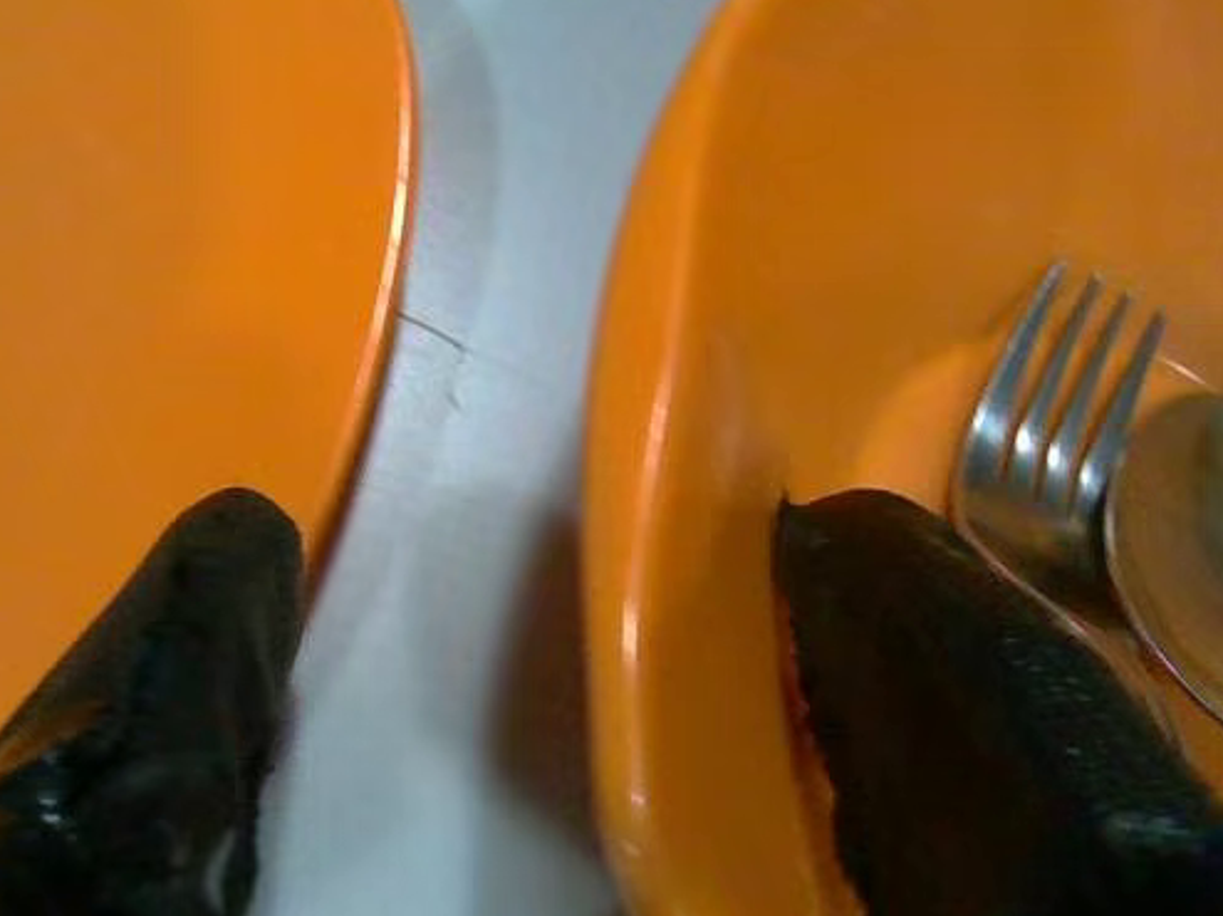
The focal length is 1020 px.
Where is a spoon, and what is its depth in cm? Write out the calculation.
Position in the image: (1184, 506)
Edge pixels: (1184, 397), (1184, 687)
Apparent span = 687 - 397 = 290 px
True span ≈ 3.4 cm
Depth = focal length · true span / apparent span = 1020 · 3.4 / 290 = 12.0 cm
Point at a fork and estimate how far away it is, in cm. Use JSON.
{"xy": [1036, 461], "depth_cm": 11.9}
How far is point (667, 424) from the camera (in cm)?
7.9
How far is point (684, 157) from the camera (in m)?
0.08
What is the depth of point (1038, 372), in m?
0.12
